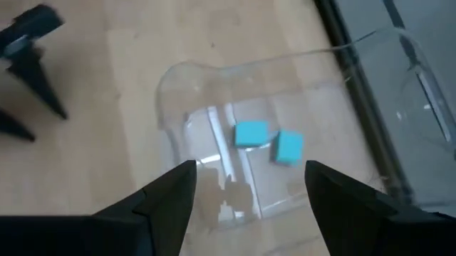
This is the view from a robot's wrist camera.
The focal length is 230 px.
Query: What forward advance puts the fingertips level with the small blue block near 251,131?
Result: 15.6 centimeters.
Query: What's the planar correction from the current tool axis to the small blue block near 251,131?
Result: Right 1.3 centimeters and down 4.0 centimeters.
